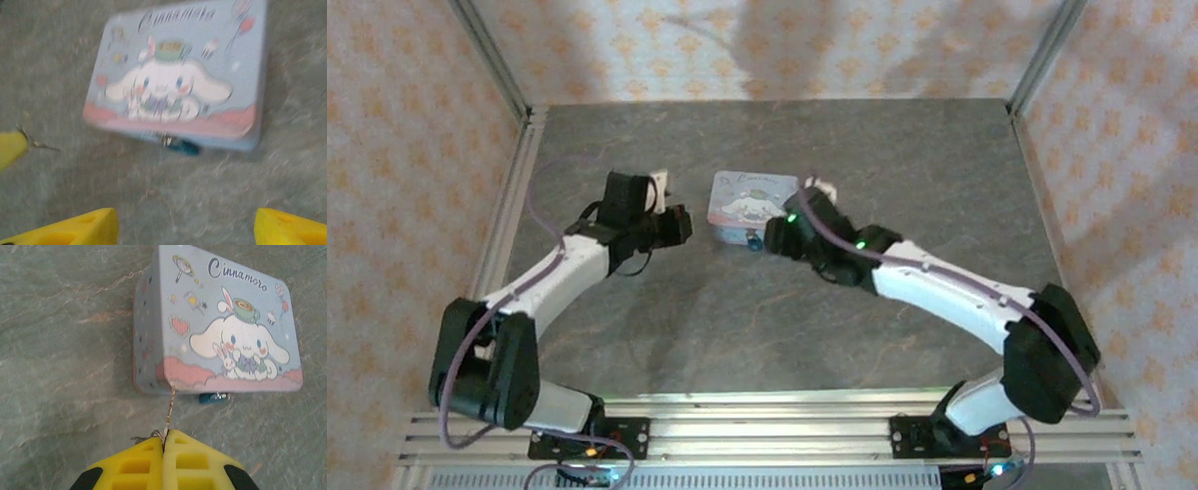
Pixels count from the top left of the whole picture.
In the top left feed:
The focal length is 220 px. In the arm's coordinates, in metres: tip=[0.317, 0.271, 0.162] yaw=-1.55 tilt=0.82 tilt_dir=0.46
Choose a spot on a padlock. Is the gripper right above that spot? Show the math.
Padlock: at (184, 147)
Going straight down, the gripper lands at: (246, 205)
Offset right in the picture ~ -0.059 m
Offset up in the picture ~ 0.059 m
Picture right, in the arm's axes = (cos(yaw), sin(yaw)) = (cos(-1.55), sin(-1.55)) = (0.021, -1.000)
Picture up, in the arm's axes = (-sin(yaw), cos(yaw)) = (1.000, 0.021)
Move = offset right * picture right + offset up * picture up = -0.059 * (0.021, -1.000) + 0.059 * (1.000, 0.021) = (0.058, 0.060) m
Target = tip + move = (0.317, 0.271) + (0.058, 0.060) = (0.375, 0.331) m
Length of the move = sqrt(0.058**2 + 0.060**2) = 0.083 m
Lined up (within 0.02 m)? 0.083 >= 0.02, so no
